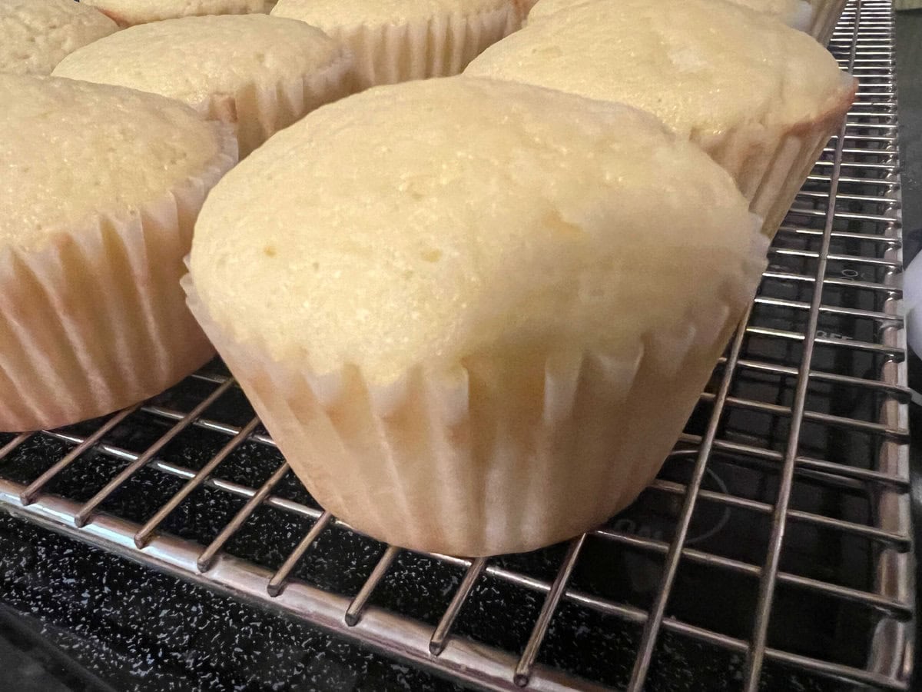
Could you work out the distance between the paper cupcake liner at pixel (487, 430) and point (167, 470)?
Close to 56 millimetres.

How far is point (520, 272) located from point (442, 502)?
Estimated: 36 millimetres.

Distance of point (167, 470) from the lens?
The depth is 152 millimetres.

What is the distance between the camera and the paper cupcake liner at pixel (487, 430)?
The paper cupcake liner at pixel (487, 430) sits about 123 millimetres away.

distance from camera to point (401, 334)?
Roughly 114 millimetres.

